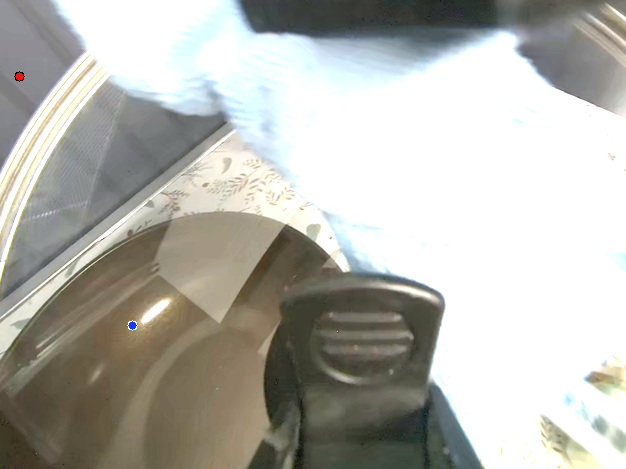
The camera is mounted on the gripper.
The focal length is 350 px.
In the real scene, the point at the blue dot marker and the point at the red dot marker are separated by 10 in, point to point.
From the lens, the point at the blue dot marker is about 15 in away.
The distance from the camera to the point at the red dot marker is 15 in.
